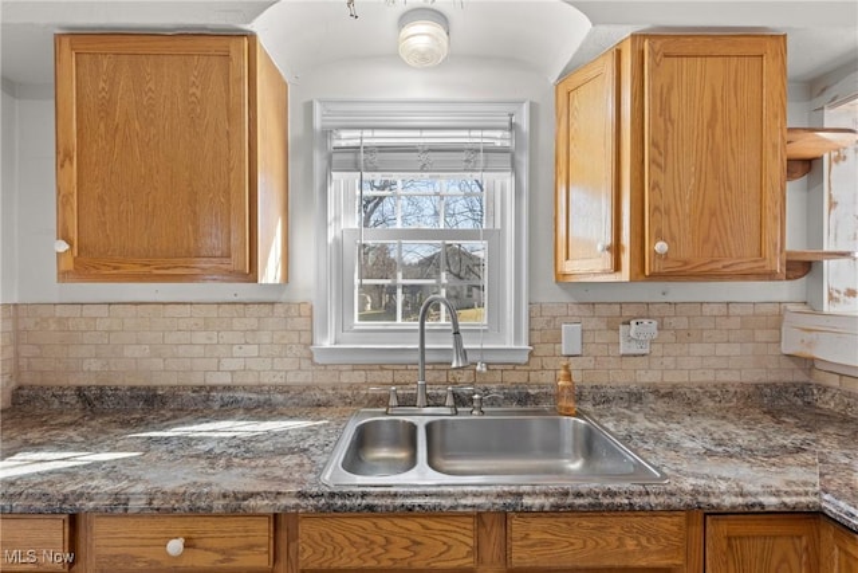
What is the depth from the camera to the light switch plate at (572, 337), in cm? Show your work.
Edges: (571, 322), (571, 356)
True span across the view: about 12.9 cm
Span in pixels = 356 - 322 = 34 px
Focal length: about 510 px
Depth = focal length * true span / span in pixels = 510 * 12.9 / 34 = 193.5 cm
